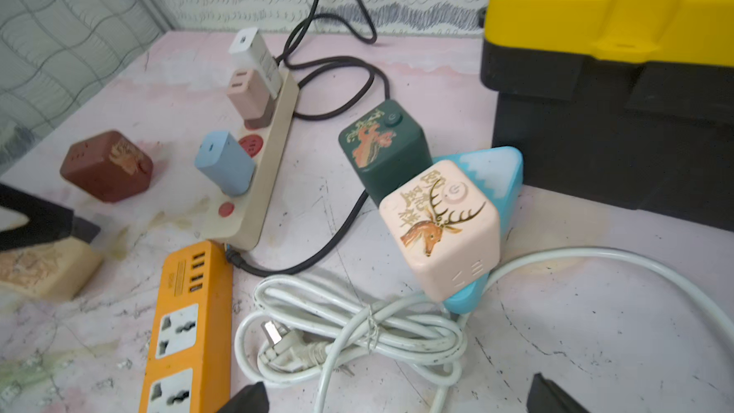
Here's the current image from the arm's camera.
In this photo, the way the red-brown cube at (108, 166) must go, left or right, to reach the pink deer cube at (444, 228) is right.
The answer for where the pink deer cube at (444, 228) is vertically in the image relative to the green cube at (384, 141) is down.
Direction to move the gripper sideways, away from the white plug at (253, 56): right.
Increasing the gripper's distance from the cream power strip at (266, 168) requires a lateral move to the right.
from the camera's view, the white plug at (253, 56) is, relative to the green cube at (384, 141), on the left.
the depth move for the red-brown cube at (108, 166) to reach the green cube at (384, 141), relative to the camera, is closer
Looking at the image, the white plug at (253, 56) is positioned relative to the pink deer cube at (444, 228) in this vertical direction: up.
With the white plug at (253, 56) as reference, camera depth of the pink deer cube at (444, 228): closer.
